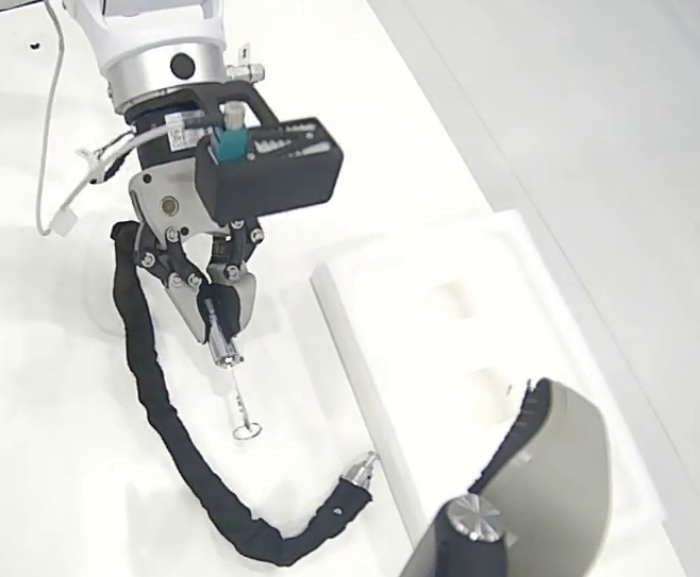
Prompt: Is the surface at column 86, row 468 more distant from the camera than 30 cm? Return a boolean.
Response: True

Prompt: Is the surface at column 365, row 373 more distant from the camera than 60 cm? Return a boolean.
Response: False

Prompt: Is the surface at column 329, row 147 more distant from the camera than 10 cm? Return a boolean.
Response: True

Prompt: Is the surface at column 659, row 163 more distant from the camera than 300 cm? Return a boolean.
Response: False

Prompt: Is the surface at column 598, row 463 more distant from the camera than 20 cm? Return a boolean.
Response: False

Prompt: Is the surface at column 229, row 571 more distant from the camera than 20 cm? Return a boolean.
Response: True

